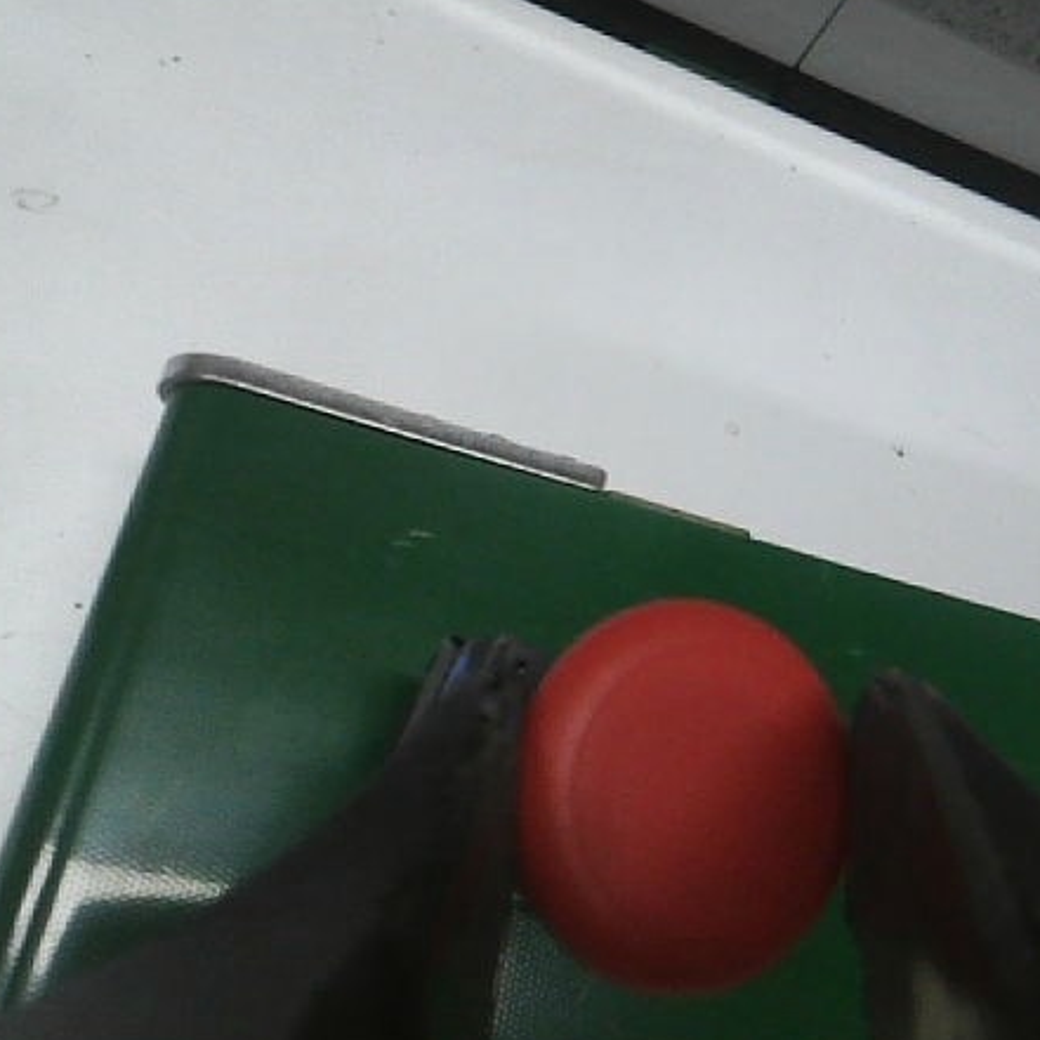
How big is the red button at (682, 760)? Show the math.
True size ≈ 3.9 cm
Edges: (682, 600), (682, 989)
Size in the image = 989 - 600 = 389 px
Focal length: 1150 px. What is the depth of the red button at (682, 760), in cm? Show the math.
Distance = focal length · true size / size in the image = 1150 · 3.9 / 389 = 11.5 cm
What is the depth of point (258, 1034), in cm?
6.0
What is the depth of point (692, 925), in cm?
11.2
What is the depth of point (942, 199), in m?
0.386
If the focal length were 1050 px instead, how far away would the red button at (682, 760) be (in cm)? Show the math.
Distance = focal length · true size / size in the image = 1050 · 3.9 / 389 = 10.5 cm
